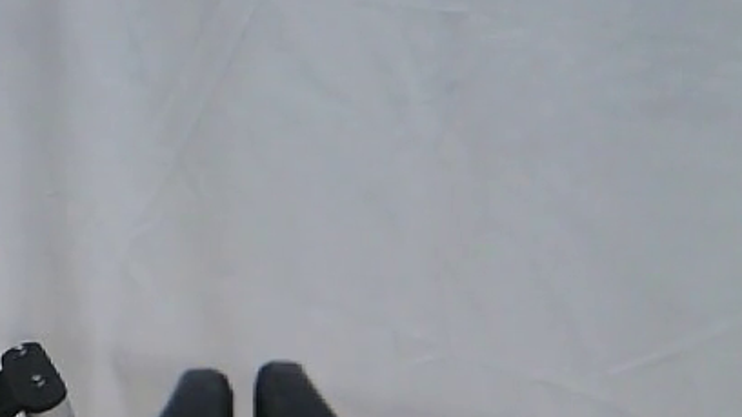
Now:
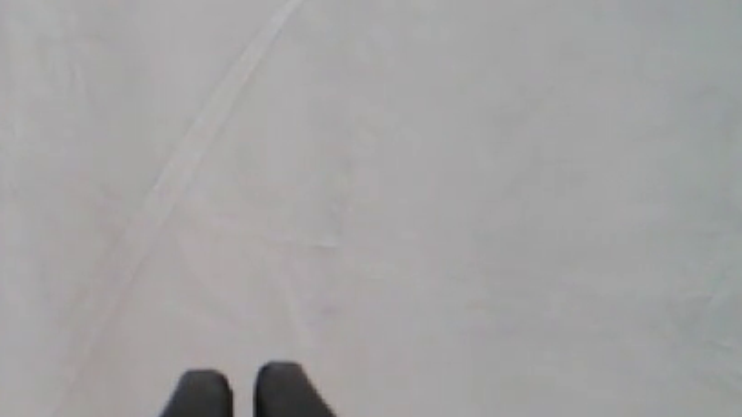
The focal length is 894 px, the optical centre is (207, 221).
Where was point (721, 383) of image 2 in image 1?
out of view
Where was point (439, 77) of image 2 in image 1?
out of view
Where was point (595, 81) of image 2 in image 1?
out of view
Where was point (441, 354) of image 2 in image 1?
[581, 132]
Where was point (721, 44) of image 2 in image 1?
out of view
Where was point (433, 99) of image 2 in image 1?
out of view
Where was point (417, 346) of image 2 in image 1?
[553, 125]
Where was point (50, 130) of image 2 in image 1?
out of view
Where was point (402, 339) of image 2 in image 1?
[537, 117]
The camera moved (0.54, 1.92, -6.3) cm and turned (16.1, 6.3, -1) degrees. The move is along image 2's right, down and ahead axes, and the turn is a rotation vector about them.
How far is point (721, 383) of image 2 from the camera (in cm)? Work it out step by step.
Same point in image 1: out of view, so can't triangulate
Estimated depth ≈ 68.5 cm
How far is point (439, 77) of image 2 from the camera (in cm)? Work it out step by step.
Same point in image 1: out of view, so can't triangulate
Estimated depth ≈ 73.8 cm
